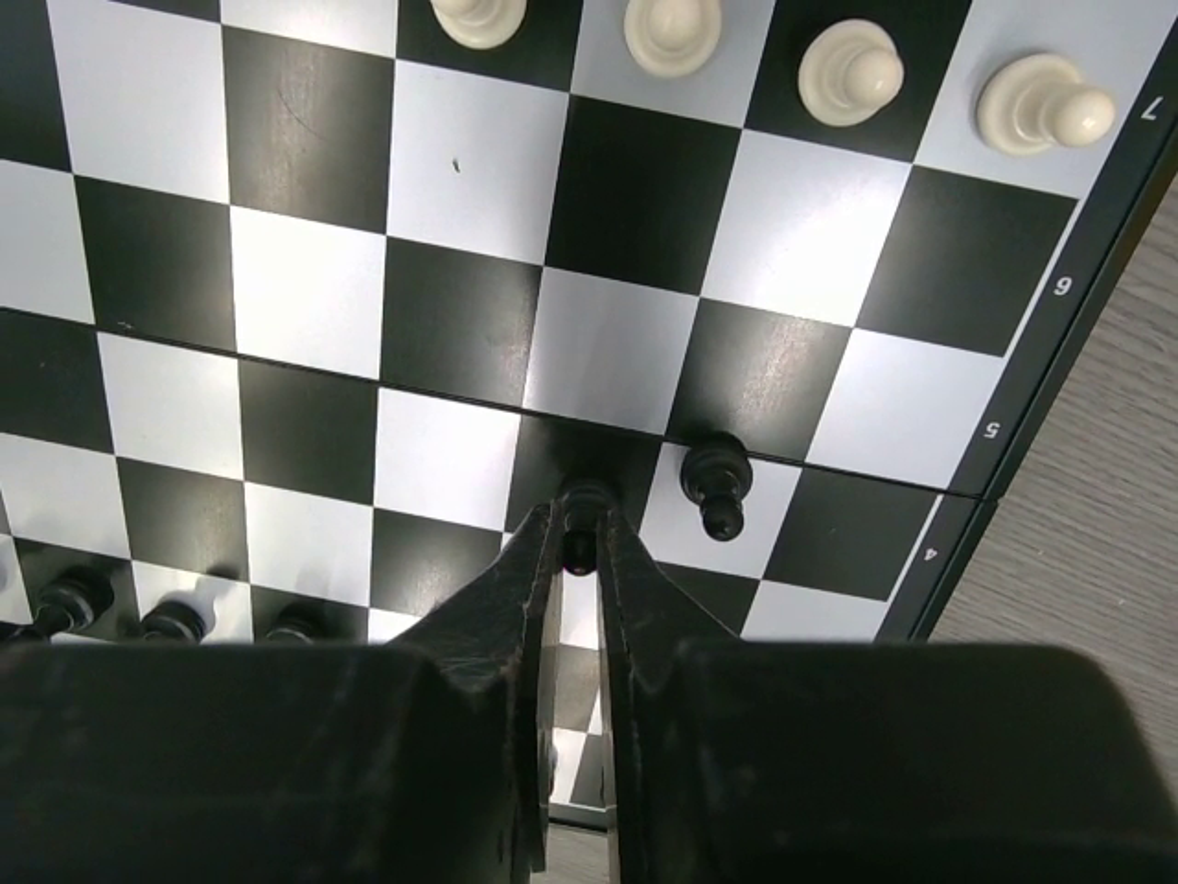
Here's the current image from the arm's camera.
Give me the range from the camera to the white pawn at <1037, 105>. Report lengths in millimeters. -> 111
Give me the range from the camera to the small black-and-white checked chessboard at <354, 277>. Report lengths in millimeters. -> 145
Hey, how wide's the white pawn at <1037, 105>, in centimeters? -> 2.1
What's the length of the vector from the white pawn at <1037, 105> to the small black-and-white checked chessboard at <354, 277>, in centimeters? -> 12.4
